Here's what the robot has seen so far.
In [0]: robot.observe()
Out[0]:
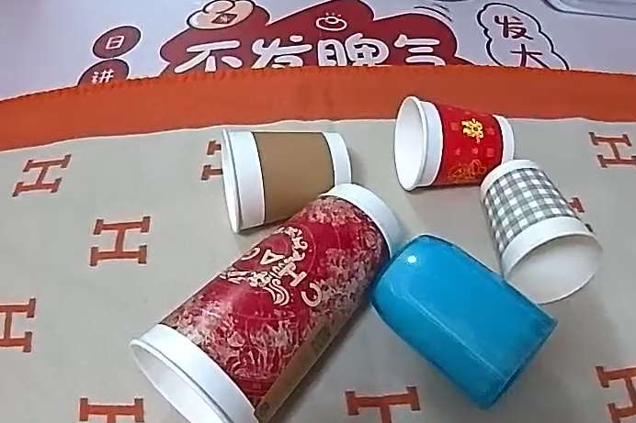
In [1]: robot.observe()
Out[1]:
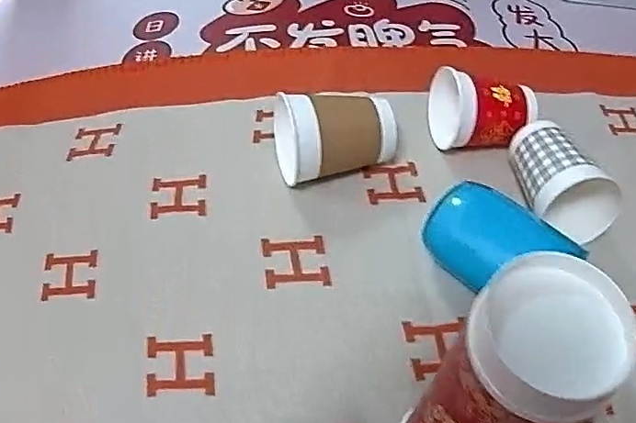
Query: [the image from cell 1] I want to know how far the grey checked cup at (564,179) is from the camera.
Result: Around 15.7 inches.
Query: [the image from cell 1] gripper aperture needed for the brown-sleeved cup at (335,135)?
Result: I'd estimate 2.7 inches.
